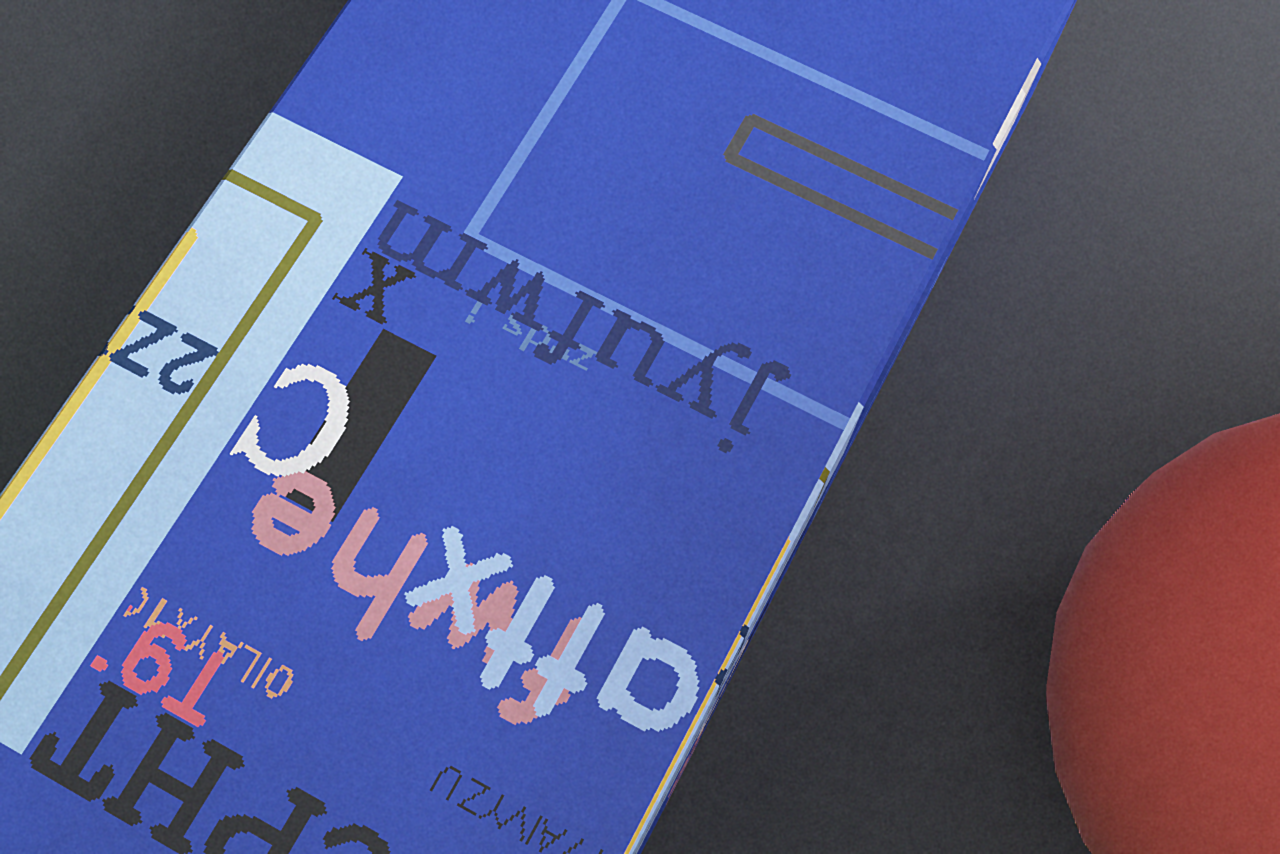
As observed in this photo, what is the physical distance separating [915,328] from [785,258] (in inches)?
1.93

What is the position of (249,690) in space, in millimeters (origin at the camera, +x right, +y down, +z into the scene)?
(-45, 30, 178)

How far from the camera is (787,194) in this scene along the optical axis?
0.20 metres

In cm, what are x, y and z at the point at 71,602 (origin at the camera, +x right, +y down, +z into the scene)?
(-6.7, 2.1, 18.1)

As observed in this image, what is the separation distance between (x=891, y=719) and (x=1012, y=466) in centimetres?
4.3

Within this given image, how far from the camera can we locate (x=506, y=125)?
0.20 m

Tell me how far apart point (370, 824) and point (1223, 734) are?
0.09 m

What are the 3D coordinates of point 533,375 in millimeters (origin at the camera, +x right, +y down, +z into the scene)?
(-13, -6, 191)

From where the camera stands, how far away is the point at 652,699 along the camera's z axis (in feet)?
0.58

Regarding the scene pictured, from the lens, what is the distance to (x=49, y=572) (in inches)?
7.17

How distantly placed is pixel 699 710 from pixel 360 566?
0.04 m

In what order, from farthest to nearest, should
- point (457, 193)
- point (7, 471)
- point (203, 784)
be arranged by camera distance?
1. point (7, 471)
2. point (457, 193)
3. point (203, 784)

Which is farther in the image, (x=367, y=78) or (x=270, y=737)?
(x=367, y=78)

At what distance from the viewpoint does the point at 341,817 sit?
0.17 meters

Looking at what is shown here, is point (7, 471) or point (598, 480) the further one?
point (7, 471)

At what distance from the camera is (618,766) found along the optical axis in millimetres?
176

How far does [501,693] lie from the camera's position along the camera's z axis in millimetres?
178

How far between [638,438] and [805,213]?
0.04 metres

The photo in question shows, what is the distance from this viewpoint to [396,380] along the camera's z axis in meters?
0.19

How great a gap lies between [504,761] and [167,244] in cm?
11.1

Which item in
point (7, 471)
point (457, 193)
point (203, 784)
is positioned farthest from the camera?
point (7, 471)

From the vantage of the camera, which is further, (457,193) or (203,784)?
(457,193)

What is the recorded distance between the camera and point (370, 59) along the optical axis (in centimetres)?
20.6
